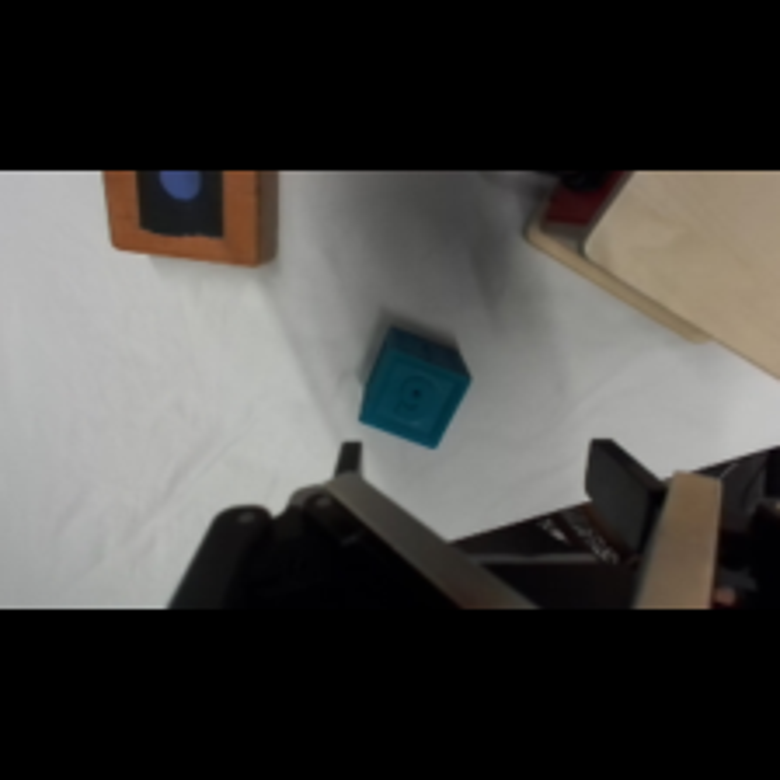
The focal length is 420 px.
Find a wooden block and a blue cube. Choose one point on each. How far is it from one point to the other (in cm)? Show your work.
Wooden block: pixel (245, 235), depth: about 24.3 cm
Blue cube: pixel (416, 388), depth: about 26.6 cm
Difference across the image: about 13.3 cm
Depth difference = 26.6 - 24.3 = 2.3 cm
Straight-line distance = sqrt(difference across the image^2 + depth difference^2) = sqrt(13.3^2 + 2.3^2) = 13.5 cm
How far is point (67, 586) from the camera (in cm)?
40.0
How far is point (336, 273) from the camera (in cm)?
28.6
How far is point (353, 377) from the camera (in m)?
0.32
